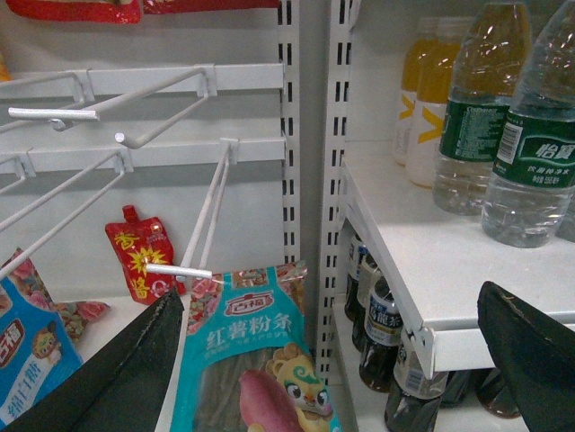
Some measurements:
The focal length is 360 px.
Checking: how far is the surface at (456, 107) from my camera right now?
~34.5 cm.
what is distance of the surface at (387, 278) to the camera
~34.3 cm.
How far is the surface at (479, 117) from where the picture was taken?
~33.3 cm.
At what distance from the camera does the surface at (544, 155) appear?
~28.6 cm.
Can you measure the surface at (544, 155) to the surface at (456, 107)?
~9.3 cm.
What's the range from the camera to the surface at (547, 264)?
~31.3 cm.
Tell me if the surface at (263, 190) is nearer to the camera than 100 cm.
Yes.
